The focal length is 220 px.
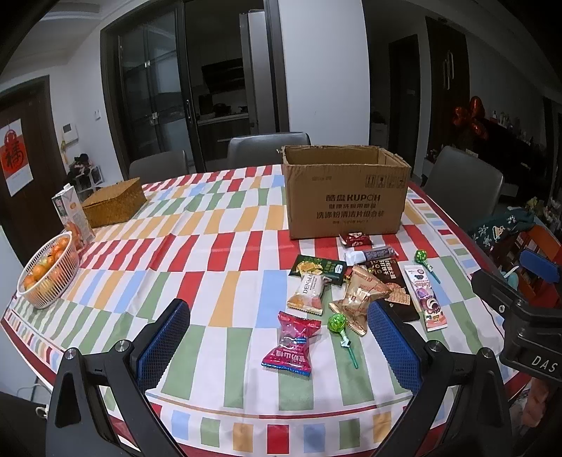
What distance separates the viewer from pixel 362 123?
1314 millimetres

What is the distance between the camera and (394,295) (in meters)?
0.272

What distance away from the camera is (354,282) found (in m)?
0.266

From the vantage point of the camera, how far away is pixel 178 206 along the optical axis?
59.3cm

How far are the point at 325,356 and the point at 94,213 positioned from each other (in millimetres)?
780

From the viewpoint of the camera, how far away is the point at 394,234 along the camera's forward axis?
0.407 meters

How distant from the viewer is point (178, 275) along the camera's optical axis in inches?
14.20

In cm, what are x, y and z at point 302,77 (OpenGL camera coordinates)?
(15.9, 107.4, -114.0)

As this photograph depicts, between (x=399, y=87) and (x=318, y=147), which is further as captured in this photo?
(x=399, y=87)

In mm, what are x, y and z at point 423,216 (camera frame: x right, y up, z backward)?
(363, 56, -453)

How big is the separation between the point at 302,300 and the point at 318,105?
4.636 feet

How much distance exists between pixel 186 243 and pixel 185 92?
1487 mm

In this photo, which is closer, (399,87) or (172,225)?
(172,225)

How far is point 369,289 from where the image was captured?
0.814ft

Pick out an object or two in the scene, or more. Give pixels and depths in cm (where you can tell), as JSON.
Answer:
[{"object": "tan wrapped cake", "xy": [361, 297], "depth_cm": 24.6}, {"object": "open cardboard box", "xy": [346, 196], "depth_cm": 35.6}, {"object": "wicker box", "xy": [114, 206], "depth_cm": 52.5}, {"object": "juice carton", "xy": [69, 216]}, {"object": "green lollipop", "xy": [339, 324], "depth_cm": 24.5}, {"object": "red candy pack", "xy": [292, 343], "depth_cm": 22.7}]

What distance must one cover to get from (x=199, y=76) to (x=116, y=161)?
7.585 feet

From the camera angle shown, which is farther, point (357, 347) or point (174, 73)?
point (174, 73)

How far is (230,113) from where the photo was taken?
3.135 m
